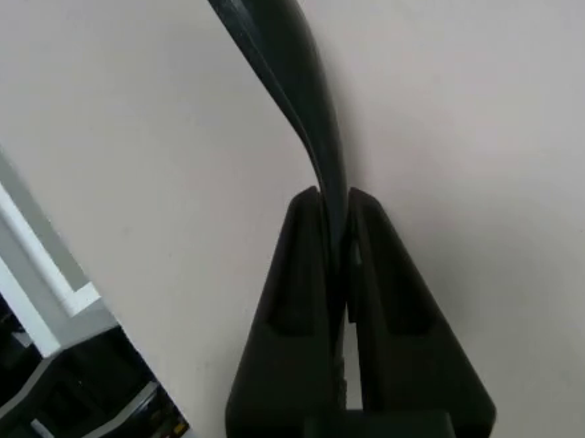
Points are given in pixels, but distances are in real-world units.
The vector from the spot at pixel (69, 175) to the spot at pixel (103, 227) has a length of 1.7 centimetres.
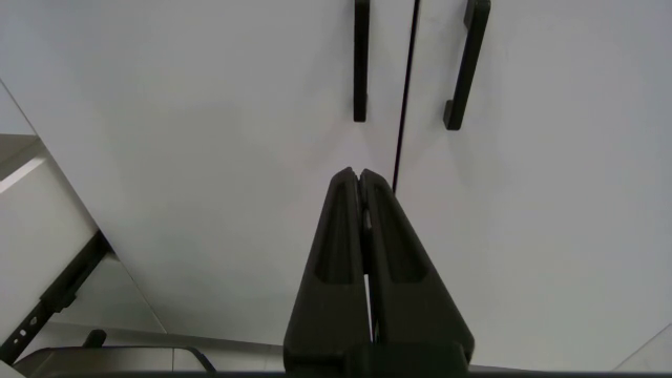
The vector from the spot at pixel (584, 232) to the white cabinet doors located at (211, 158) has a length of 42.2 centimetres.
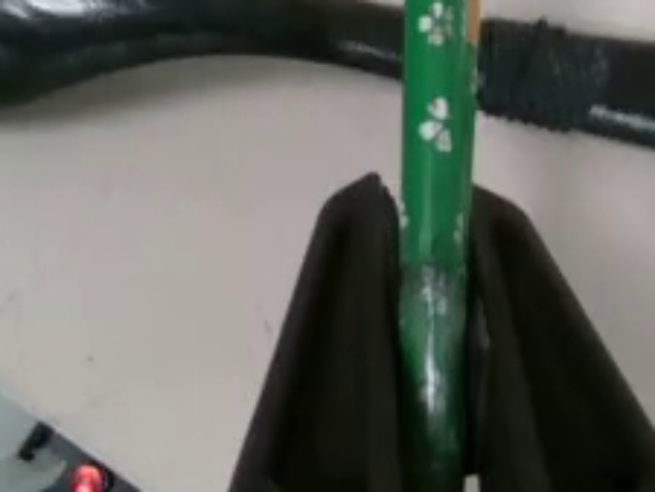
The vector from the spot at pixel (604, 112) to the spot at pixel (85, 298) has a length of 9.0 centimetres.
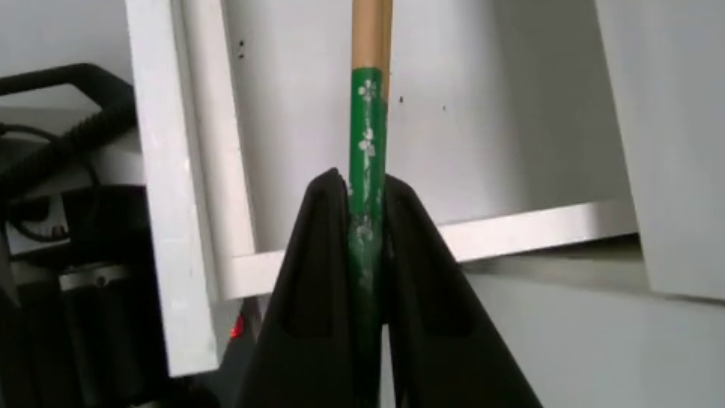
The vector from the spot at pixel (558, 173) to the spot at pixel (224, 115) has a length of 26.0 centimetres.
